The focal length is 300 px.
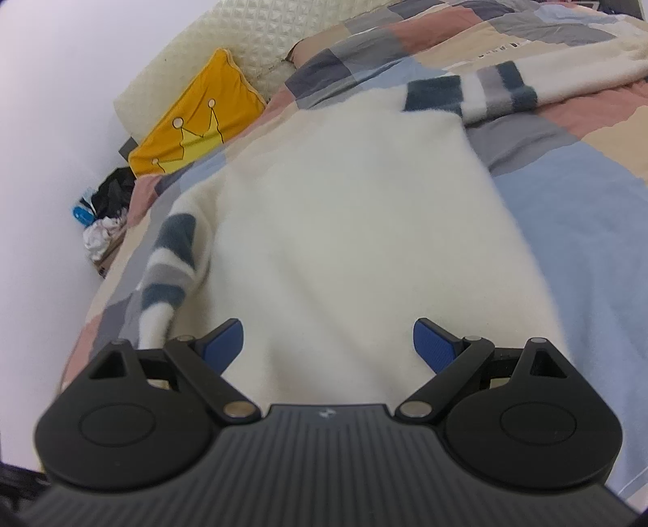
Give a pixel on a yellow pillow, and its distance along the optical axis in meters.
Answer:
[195, 122], 0.956 meters

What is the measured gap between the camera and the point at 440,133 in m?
0.286

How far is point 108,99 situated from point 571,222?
1734mm

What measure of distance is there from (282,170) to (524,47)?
553 mm

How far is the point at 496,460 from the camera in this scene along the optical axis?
0.124 ft

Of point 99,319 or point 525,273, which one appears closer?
point 525,273

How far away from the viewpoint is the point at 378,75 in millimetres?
637

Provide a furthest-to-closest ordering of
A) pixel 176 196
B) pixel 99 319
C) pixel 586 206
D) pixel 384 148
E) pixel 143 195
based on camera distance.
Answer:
1. pixel 143 195
2. pixel 176 196
3. pixel 99 319
4. pixel 384 148
5. pixel 586 206

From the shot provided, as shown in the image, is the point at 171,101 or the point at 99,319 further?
the point at 171,101

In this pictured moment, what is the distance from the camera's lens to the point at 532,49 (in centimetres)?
38.8

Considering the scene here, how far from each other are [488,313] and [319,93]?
2.349 ft

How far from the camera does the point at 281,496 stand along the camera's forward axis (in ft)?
0.113

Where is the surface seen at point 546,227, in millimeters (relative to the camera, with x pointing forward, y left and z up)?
(176, -157, 17)

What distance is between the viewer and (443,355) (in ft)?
0.342

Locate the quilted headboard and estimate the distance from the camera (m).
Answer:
[252, 42], 0.907 m

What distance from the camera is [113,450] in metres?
0.036

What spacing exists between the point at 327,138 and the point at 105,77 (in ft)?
4.646

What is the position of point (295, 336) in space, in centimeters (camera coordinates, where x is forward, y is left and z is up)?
(20.1, 2.3, -5.8)

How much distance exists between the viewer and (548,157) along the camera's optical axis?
0.217 m

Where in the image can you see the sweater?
[357,227]
